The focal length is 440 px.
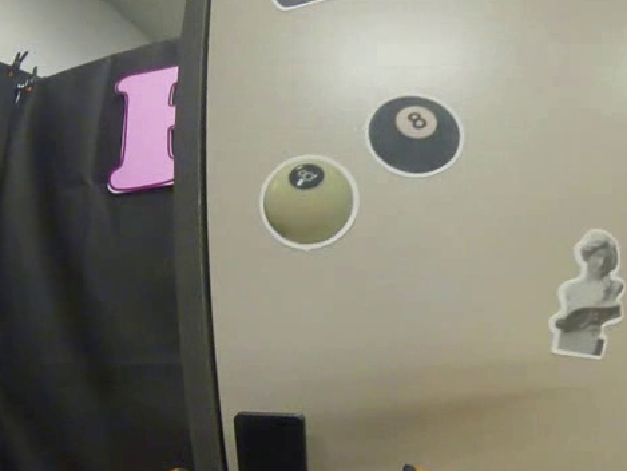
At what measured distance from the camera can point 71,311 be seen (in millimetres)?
786

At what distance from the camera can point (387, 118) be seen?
0.678 ft

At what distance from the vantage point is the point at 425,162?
19.8cm

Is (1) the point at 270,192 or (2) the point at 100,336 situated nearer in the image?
(1) the point at 270,192

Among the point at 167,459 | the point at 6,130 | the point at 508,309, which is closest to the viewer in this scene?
the point at 508,309

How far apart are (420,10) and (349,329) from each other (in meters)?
0.208

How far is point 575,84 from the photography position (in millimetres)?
187

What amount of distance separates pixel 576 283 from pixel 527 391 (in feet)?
0.202

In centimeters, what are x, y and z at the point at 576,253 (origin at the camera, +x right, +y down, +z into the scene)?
(12.3, 0.5, 17.4)

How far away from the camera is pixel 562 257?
6.90 inches

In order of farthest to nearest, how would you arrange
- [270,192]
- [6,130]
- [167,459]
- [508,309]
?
[6,130]
[167,459]
[270,192]
[508,309]

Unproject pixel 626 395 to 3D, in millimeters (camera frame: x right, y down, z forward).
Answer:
(156, 80, 154)

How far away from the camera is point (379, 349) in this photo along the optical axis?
0.187 metres

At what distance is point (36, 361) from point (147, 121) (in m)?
0.650

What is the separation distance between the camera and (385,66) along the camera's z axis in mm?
212

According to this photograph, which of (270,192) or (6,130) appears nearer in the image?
(270,192)

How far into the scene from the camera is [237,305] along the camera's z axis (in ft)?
0.678

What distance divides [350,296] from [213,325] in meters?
0.072

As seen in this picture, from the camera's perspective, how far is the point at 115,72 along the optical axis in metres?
0.983

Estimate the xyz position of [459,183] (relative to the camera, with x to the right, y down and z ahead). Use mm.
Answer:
(68, -29, 192)

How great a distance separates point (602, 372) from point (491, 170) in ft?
0.399

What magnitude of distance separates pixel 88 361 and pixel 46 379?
11.6cm

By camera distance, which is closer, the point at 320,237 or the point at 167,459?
the point at 320,237
